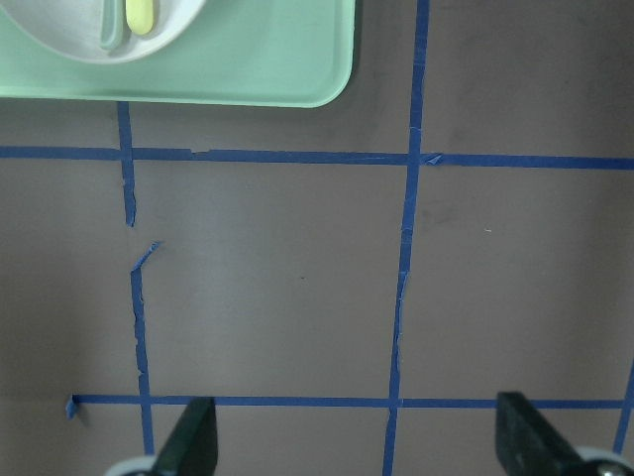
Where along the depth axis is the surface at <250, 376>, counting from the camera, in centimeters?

Roughly 45 centimeters.

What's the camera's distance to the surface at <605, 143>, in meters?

Roughly 0.40 meters.

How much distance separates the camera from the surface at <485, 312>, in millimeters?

Roughly 436 millimeters.

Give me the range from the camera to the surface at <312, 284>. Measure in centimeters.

Roughly 42 centimeters.

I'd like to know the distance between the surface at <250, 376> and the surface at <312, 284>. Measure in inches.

Roughly 4 inches.

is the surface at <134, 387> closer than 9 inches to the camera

No.

